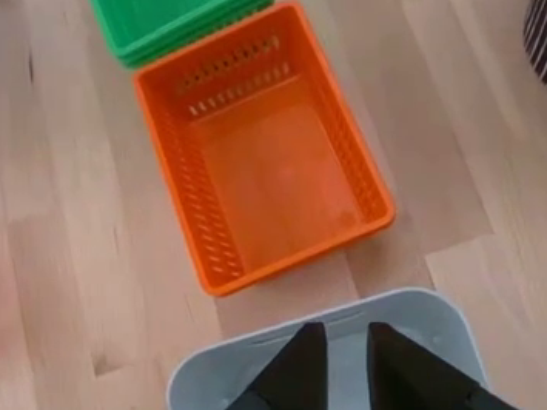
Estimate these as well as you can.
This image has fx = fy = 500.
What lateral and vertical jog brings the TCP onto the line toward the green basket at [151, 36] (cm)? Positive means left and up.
[10.2, 8.0]
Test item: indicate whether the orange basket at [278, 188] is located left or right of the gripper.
left
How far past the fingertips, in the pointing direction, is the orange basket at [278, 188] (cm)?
23.2
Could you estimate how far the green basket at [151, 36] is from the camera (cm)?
29.1
